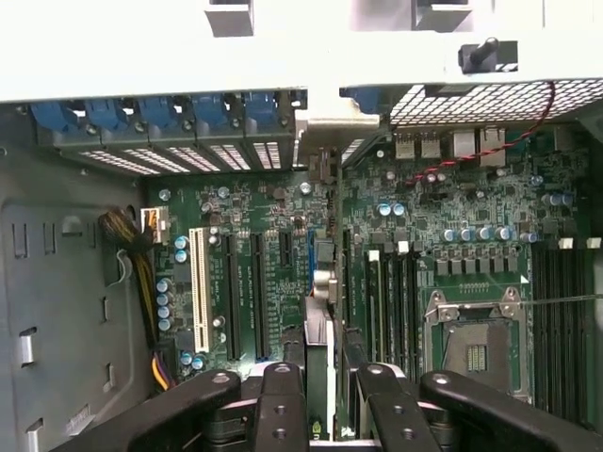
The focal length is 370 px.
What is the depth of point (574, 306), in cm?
27.1
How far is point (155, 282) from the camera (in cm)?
26.4
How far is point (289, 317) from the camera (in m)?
0.27
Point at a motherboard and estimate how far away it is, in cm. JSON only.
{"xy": [450, 249], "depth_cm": 26.8}
